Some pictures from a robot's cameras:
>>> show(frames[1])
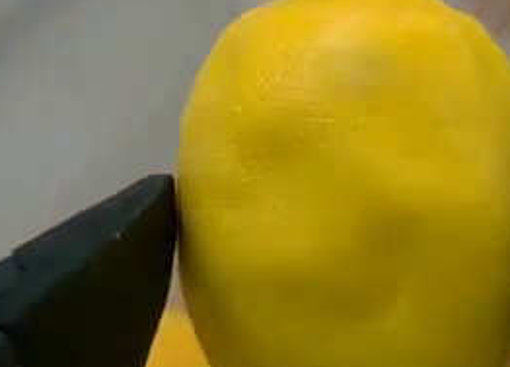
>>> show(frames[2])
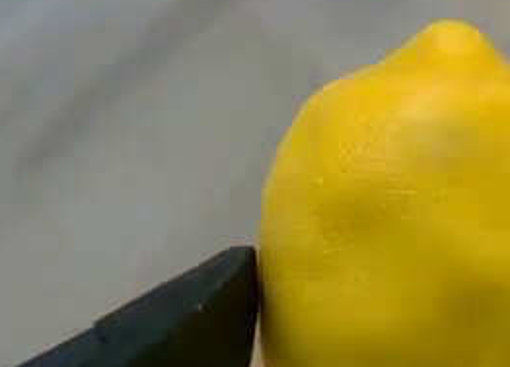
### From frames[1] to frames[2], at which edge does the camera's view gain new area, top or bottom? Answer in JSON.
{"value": "top"}

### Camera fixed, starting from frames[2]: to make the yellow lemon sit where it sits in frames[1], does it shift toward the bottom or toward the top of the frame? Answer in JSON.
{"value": "toward the top"}

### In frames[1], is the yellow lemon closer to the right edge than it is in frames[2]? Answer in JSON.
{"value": "no"}

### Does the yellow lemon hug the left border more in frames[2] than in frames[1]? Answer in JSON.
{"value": "no"}

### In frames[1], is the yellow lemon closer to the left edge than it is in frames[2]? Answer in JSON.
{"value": "yes"}

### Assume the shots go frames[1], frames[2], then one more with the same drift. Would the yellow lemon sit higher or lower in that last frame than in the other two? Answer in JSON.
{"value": "lower"}

